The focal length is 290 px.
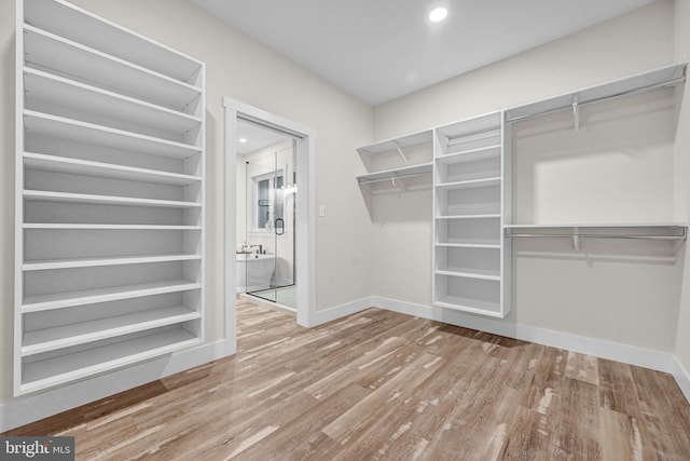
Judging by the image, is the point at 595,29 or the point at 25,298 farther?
the point at 595,29

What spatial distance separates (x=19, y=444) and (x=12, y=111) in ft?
5.40

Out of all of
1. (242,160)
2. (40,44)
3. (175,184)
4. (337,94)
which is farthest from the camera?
(242,160)

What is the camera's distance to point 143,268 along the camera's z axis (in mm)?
1977

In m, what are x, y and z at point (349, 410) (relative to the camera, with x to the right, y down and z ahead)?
(0.03, 1.03, 1.64)

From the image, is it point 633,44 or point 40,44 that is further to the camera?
point 633,44

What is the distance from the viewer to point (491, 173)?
2875 millimetres

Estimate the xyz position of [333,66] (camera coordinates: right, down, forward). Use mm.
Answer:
(-118, -1705, 2992)

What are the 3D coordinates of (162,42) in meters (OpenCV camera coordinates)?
(-1.28, -1.31, 2.01)

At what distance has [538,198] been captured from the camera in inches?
102

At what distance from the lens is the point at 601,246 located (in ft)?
7.56

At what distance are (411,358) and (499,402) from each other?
0.70 meters

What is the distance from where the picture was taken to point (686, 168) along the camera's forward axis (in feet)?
6.07

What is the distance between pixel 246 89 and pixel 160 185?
3.66ft

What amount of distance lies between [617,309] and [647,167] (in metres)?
1.09

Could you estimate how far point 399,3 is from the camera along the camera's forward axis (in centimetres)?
215

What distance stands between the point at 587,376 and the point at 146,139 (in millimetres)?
3300

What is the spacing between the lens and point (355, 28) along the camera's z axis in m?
2.42

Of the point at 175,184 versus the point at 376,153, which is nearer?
the point at 175,184

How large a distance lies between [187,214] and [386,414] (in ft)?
6.06

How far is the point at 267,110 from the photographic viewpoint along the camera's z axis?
2.68 meters

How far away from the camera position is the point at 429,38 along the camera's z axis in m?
2.52

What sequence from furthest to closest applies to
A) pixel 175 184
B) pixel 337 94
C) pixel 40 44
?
pixel 337 94
pixel 175 184
pixel 40 44
